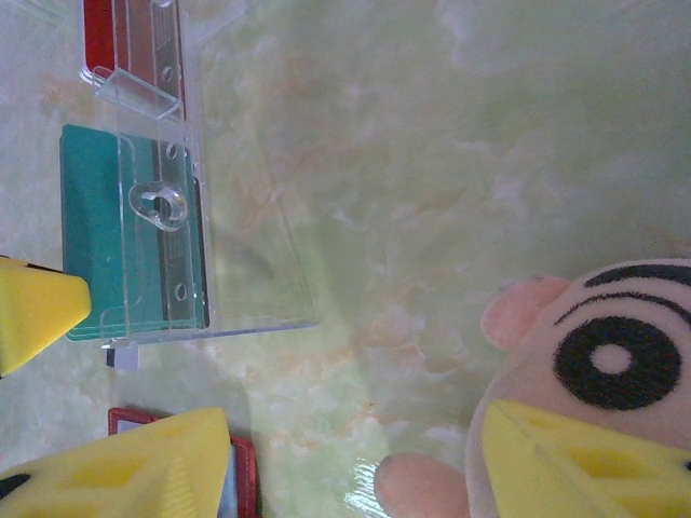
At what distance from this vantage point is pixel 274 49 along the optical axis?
0.807 ft

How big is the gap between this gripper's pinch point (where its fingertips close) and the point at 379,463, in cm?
11.3

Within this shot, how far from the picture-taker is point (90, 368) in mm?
354

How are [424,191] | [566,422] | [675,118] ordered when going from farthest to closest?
[424,191] > [675,118] > [566,422]

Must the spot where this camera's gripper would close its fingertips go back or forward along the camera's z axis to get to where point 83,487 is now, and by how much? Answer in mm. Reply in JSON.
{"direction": "back", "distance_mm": 29}

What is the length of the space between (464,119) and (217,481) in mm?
158

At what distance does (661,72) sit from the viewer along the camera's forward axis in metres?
0.14

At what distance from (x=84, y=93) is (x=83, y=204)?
0.933ft

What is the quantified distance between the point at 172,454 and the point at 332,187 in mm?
164

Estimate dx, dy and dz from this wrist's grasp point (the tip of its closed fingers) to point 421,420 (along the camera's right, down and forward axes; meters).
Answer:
(0.030, 0.033, 0.087)

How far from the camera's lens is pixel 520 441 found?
7.4 cm

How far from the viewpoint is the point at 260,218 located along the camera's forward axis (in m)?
0.24

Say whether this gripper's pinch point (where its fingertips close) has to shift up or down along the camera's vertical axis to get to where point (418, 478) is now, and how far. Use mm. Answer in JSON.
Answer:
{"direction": "down", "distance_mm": 57}

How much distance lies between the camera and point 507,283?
163 millimetres

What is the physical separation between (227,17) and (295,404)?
247 mm

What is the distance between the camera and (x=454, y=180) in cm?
17.8

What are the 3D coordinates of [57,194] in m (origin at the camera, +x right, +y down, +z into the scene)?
(-0.289, -0.065, 0.414)

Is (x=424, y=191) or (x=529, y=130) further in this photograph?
(x=424, y=191)

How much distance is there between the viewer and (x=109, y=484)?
0.07 metres

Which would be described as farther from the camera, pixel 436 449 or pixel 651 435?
pixel 436 449

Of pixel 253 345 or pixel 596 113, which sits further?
pixel 253 345

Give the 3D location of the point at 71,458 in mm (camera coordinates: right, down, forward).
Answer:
(-46, 33, 68)

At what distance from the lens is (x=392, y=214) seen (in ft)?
0.64

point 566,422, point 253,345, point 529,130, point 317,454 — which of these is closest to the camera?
point 566,422

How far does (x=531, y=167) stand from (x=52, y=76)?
0.50 m

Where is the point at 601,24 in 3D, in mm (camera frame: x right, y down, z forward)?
(91, -85, 149)

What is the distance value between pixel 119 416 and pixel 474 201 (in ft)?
0.98
